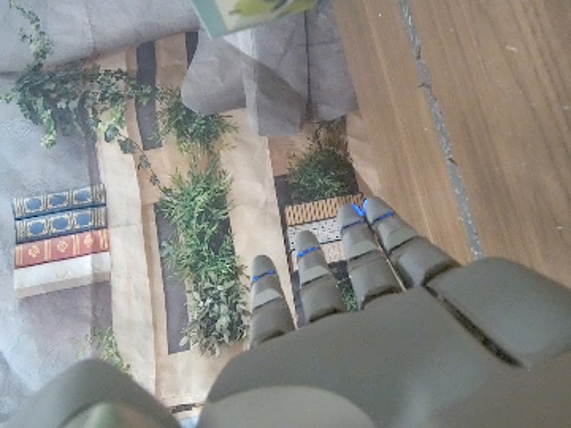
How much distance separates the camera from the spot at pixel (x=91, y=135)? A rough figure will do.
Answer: approx. 57 centimetres
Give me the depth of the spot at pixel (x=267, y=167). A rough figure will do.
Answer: approx. 53 centimetres
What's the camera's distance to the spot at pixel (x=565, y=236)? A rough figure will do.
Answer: approx. 16 centimetres
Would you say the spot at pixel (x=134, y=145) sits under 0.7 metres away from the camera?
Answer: yes
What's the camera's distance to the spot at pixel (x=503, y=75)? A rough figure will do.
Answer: approx. 18 centimetres
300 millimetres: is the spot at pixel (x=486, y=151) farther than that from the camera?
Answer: no
